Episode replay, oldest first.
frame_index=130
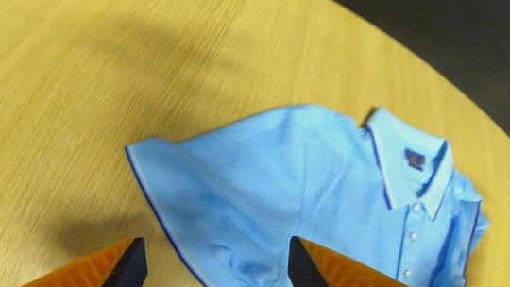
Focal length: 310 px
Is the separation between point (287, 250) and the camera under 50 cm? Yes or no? yes
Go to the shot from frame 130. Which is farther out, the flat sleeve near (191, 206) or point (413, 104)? point (413, 104)
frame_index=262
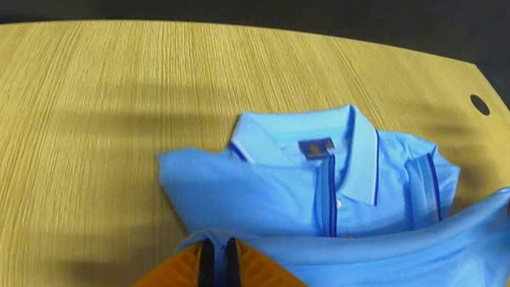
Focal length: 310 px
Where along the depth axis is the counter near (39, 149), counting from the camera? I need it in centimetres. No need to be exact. about 23 cm
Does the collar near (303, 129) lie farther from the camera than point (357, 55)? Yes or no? no
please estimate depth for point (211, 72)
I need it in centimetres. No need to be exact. about 35 cm
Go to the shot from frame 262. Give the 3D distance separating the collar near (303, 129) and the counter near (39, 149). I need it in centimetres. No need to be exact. about 27 cm
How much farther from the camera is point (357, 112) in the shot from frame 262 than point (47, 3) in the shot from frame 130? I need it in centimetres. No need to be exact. 12 cm
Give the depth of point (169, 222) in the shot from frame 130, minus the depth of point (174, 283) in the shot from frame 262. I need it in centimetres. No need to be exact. 10 cm
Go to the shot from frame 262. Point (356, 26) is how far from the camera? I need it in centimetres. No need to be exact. about 41 cm
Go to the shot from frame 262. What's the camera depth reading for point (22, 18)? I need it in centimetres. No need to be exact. about 30 cm
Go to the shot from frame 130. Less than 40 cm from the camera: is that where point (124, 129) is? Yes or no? yes
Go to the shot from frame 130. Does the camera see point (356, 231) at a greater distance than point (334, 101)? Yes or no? no
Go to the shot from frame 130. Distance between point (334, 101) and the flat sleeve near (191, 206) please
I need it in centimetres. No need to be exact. about 20 cm
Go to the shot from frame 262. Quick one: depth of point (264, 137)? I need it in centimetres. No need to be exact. about 29 cm
